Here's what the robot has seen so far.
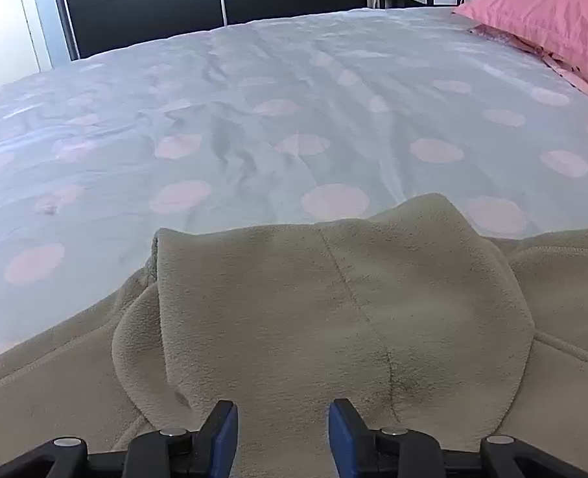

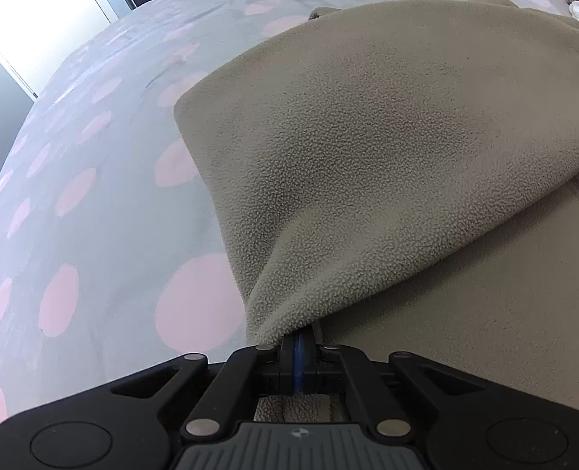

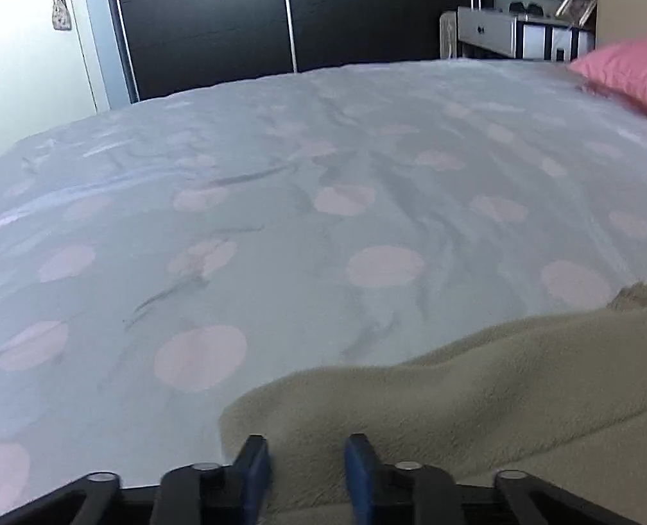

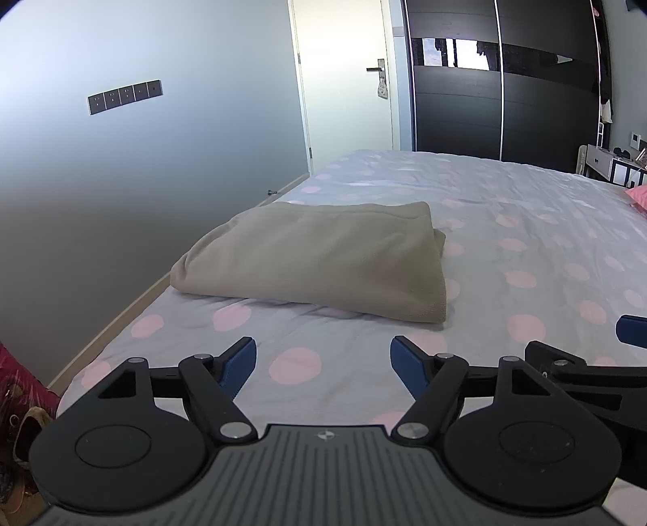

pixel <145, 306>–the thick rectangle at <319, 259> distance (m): 1.226
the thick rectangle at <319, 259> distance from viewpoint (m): 0.515
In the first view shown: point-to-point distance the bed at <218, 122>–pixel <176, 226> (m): 0.274
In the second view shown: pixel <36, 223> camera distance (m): 0.345
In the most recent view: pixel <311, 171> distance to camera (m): 2.736
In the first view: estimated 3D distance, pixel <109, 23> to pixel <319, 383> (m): 2.268
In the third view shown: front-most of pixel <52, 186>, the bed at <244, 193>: bed at <244, 193>
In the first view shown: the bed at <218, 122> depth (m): 0.721
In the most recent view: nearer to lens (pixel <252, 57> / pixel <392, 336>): pixel <392, 336>
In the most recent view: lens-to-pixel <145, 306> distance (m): 1.326
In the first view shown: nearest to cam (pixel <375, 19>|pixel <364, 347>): pixel <364, 347>
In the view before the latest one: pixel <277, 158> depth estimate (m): 0.678
